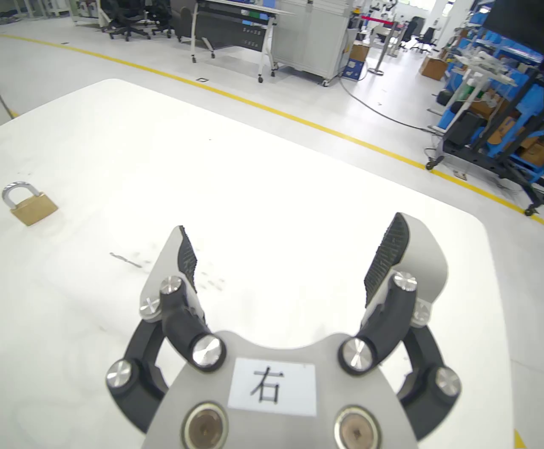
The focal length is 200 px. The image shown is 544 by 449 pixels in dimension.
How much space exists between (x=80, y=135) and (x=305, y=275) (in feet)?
1.79

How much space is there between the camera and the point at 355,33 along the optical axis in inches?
90.41

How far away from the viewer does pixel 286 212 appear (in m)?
0.33

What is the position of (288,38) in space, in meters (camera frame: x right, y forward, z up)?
(0.153, 2.330, 2.130)

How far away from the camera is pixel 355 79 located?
292.4cm

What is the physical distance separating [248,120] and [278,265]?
193.6 centimetres

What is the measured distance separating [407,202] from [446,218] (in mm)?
74

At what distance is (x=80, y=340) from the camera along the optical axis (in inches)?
7.53

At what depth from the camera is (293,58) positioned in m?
2.48

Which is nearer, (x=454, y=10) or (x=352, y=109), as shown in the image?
(x=352, y=109)

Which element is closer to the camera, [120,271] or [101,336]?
[101,336]

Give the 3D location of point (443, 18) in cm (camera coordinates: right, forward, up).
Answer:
(380.0, 405.6, 446.3)

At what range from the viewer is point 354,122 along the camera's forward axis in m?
2.11

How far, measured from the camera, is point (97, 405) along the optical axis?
0.16m

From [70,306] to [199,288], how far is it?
0.15 m

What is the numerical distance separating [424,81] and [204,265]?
5.01 meters

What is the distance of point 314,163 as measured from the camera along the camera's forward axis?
1.357 ft

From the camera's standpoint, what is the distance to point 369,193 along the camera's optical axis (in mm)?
375

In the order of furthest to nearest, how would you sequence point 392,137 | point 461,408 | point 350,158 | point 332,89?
point 332,89 > point 392,137 > point 350,158 > point 461,408

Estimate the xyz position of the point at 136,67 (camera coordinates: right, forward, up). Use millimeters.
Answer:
(-1847, 2455, 1936)

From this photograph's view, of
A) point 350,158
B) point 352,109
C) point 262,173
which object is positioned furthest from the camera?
point 352,109

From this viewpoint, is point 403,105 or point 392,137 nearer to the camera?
point 392,137

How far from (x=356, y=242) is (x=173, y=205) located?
0.29 metres
